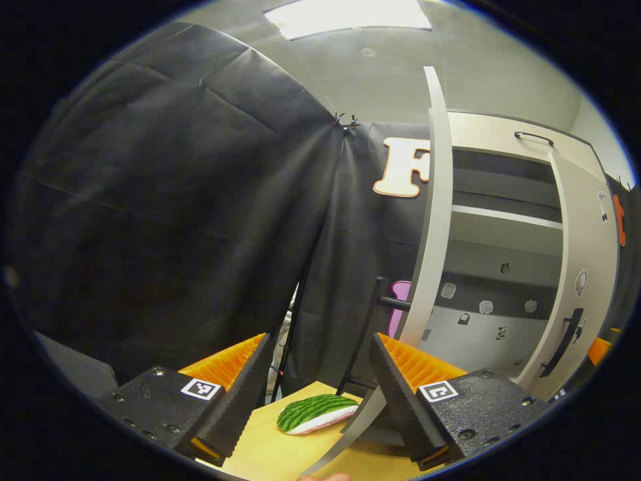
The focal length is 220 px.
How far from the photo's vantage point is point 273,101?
20.63 inches

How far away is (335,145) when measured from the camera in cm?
85.9

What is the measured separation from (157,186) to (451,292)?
78.7 centimetres

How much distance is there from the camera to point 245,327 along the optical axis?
1.691ft

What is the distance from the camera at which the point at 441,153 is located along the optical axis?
0.437ft

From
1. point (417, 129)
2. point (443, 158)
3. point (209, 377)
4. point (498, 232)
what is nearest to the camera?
point (209, 377)

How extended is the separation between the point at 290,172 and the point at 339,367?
76.6 centimetres

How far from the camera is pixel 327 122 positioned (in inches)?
31.23

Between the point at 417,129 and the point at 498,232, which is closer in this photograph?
the point at 498,232

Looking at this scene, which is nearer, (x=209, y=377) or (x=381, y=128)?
(x=209, y=377)

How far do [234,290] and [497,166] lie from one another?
0.74m

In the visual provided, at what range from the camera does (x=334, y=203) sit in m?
0.81

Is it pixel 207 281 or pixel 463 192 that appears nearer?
pixel 207 281

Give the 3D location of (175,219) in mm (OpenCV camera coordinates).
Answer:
(-292, -49, 357)

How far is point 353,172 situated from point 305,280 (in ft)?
1.74

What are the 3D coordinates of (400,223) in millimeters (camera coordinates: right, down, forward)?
(271, -66, 687)

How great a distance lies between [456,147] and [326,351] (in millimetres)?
794

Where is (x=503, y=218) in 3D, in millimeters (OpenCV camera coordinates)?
(362, -51, 307)

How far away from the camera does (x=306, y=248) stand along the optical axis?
71.9 cm

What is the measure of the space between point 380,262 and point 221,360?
26.04 inches

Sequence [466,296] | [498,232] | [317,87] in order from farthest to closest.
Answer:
[317,87], [466,296], [498,232]

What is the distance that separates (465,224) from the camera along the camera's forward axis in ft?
1.36

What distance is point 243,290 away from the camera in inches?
20.09
